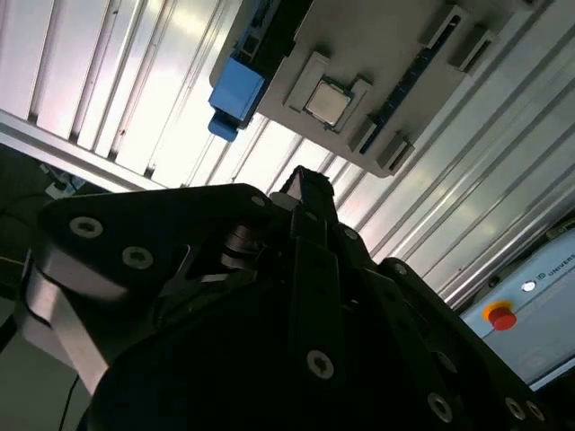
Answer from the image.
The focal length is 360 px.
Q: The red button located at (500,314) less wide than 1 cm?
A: no
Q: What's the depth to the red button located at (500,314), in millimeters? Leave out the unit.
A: 430
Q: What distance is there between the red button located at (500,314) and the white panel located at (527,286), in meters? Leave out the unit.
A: 0.046
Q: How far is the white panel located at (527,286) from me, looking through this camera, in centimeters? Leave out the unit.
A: 42.5
